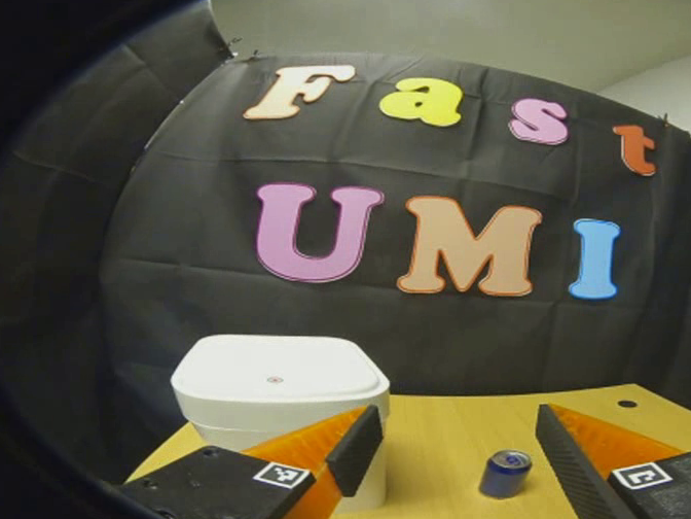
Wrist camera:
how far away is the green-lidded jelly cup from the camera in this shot This photo doesn't show any green-lidded jelly cup.
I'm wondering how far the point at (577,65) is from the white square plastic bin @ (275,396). 225.1 centimetres
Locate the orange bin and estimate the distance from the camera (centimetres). No orange bin in view, so I can't say.
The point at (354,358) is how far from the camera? 35.4 centimetres
